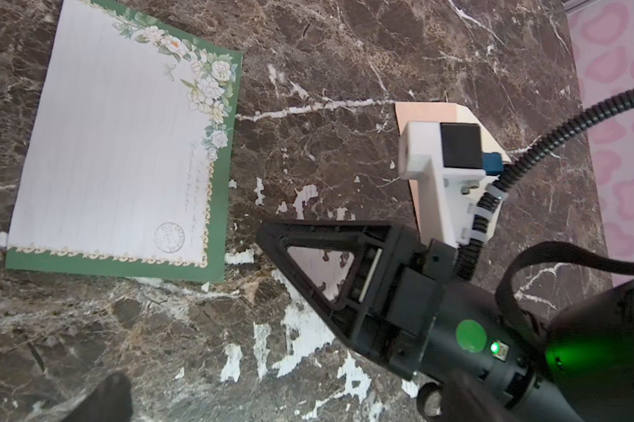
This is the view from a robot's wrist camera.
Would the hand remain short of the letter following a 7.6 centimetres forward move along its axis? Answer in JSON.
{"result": true}

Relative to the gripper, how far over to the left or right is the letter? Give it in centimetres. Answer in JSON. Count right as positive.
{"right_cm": -10.7}

